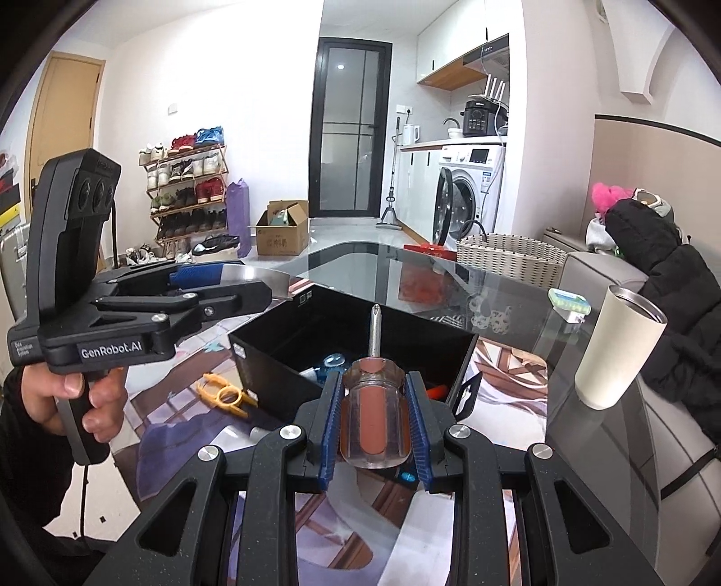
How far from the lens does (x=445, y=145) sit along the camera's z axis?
4.910 ft

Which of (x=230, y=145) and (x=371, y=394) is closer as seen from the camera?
(x=371, y=394)

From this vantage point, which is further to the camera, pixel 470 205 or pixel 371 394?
pixel 470 205

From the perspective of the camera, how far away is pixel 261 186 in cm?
186.0

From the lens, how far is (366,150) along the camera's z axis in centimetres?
246.2

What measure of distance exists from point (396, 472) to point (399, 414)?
10.2cm

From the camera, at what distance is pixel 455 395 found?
0.162 meters

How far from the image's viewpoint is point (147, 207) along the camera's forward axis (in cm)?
157.7

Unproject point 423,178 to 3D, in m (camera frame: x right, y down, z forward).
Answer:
(0.410, -1.107, 2.061)

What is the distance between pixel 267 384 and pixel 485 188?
1301 mm

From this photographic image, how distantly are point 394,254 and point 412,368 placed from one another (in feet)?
1.395

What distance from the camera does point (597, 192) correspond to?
74.3cm

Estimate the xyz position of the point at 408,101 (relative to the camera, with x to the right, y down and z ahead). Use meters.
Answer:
(0.358, -2.160, 2.206)

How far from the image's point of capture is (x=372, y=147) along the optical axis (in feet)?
8.048

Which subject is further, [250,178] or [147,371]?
[250,178]

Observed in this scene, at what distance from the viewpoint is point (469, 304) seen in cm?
44.0

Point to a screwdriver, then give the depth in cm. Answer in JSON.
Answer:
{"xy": [374, 405], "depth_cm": 9.7}

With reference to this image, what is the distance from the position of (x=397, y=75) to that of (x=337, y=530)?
10.482ft
